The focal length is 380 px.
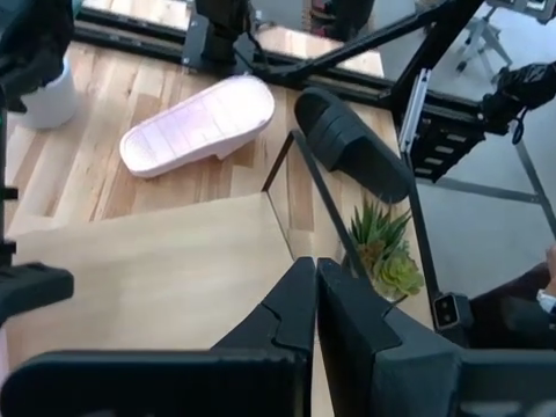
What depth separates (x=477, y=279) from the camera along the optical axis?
5.909 ft

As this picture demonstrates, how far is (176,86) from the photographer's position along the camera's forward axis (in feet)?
2.167

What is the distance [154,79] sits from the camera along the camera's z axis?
655 mm

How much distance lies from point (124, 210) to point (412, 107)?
54.6 cm

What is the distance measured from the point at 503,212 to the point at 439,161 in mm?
1489

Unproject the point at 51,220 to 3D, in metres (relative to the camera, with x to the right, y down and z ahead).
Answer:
(-0.292, 0.016, 0.488)

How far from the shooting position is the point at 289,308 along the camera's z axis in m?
0.073

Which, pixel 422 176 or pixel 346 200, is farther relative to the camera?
pixel 422 176

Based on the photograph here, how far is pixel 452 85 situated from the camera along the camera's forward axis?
2.532 metres

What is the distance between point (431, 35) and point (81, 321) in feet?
2.203

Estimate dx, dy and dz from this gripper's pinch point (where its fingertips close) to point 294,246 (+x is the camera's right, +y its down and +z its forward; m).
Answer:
(0.012, 0.036, 0.451)

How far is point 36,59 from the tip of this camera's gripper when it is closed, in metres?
0.244

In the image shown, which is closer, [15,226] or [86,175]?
[15,226]

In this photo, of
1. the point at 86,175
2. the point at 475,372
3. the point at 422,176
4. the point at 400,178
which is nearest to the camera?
the point at 475,372

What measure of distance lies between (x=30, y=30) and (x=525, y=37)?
3.867 metres

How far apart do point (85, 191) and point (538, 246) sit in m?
2.287

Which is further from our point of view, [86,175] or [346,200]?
[346,200]

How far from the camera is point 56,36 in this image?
0.858 ft

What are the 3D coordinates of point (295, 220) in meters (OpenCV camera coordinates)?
(0.028, 0.019, 0.584)

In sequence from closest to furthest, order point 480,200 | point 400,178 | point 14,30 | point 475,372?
point 475,372
point 14,30
point 400,178
point 480,200

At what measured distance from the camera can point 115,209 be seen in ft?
1.696

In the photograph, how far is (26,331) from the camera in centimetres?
38.0

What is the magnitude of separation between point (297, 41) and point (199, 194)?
0.437m

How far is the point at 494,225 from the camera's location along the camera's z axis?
2.015 meters

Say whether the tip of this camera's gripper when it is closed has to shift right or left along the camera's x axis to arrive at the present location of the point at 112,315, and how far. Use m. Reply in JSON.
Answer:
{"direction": "left", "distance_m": 0.191}

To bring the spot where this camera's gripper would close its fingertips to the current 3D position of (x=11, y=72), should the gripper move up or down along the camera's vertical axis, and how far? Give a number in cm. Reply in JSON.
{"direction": "up", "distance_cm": 10.2}

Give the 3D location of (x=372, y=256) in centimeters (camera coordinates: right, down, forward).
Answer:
(12.4, 6.3, 49.0)
